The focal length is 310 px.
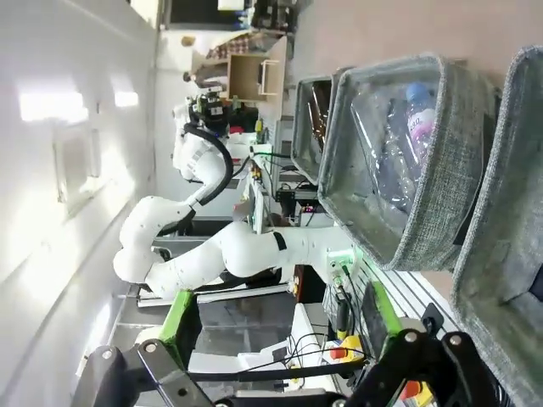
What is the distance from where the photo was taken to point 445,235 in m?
0.255

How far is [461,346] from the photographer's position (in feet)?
0.269

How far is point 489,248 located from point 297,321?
0.989 meters

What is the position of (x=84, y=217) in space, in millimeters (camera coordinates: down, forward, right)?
(77, 2634, -1833)

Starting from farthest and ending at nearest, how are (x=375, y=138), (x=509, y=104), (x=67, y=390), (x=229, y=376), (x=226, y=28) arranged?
1. (x=226, y=28)
2. (x=67, y=390)
3. (x=229, y=376)
4. (x=375, y=138)
5. (x=509, y=104)

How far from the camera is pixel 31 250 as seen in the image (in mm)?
1765

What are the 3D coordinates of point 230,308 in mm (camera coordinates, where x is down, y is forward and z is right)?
(1186, 3556, -496)

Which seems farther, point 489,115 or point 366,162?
point 366,162

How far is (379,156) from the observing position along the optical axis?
49.1cm

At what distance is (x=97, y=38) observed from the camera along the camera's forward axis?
2518 millimetres

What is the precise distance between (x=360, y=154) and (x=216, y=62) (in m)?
3.764

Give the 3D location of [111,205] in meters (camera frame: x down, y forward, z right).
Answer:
(-0.047, 3.299, -1.886)

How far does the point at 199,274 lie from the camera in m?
0.815

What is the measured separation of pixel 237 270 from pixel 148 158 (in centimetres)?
431.6

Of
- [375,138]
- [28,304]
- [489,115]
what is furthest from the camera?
[28,304]

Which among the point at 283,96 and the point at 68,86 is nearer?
the point at 283,96

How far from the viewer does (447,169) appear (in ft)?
0.781

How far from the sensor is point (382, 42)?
47.6cm

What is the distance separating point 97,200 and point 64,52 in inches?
62.06

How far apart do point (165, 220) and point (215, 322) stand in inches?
111.33

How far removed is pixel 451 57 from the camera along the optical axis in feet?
1.013

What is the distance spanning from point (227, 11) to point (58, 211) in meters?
3.867

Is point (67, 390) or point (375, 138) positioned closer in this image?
point (375, 138)
